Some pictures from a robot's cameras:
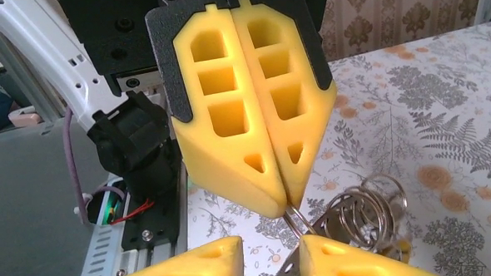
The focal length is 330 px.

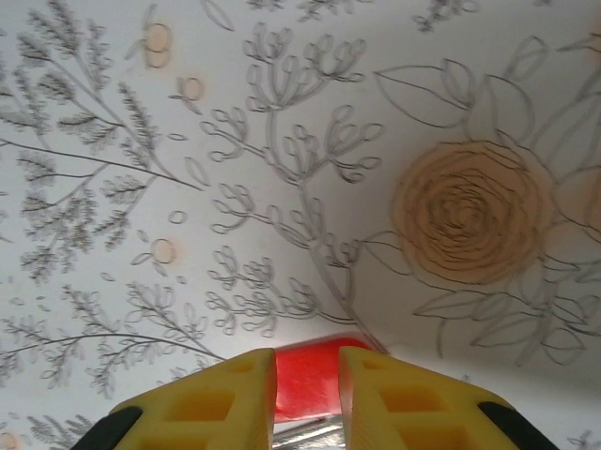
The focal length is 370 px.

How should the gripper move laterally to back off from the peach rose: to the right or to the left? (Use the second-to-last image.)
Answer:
left
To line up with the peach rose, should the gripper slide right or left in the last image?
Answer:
right
